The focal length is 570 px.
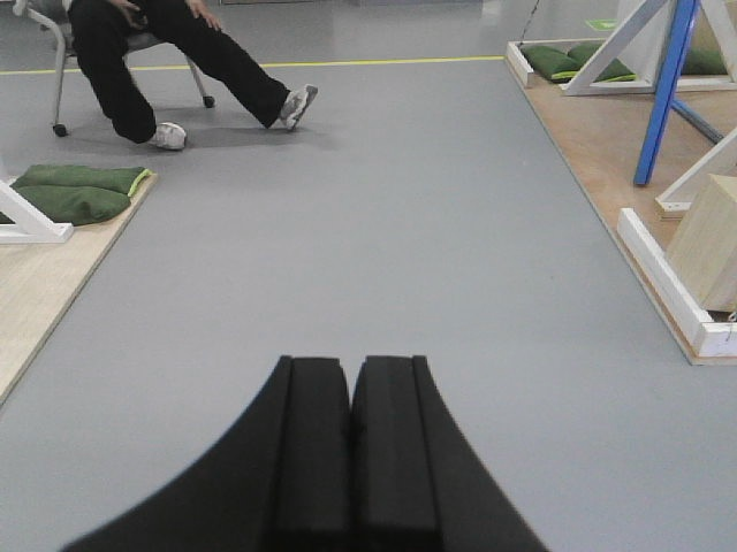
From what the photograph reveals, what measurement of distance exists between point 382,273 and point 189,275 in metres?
0.550

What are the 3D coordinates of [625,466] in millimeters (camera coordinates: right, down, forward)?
(502, 401, 1060)

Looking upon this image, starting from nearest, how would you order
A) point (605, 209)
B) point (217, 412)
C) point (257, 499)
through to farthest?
point (257, 499) < point (217, 412) < point (605, 209)

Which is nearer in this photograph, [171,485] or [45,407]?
[171,485]

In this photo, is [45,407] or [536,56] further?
[536,56]

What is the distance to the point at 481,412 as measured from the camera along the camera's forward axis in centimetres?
117.7

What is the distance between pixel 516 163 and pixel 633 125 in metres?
0.580

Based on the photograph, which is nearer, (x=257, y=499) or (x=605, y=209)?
(x=257, y=499)

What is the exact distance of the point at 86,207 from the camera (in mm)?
1833

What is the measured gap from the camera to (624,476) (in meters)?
1.044

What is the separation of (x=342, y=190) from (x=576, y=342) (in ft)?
3.185

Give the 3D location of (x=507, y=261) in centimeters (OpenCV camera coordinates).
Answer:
(43.2, 3.3, 160.9)

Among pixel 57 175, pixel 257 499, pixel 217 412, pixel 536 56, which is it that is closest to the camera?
pixel 257 499

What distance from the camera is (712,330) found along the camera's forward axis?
121.2cm

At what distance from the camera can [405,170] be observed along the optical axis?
6.897ft

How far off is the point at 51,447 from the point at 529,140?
190.1cm

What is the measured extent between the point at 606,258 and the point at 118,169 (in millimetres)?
1682

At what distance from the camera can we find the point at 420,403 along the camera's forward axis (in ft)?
0.407

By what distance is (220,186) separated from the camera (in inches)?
81.40

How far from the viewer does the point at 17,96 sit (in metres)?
3.041

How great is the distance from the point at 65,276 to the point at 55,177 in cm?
54.3

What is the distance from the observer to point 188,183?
2.107 meters

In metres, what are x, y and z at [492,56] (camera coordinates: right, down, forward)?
(0.772, -1.082, 3.199)
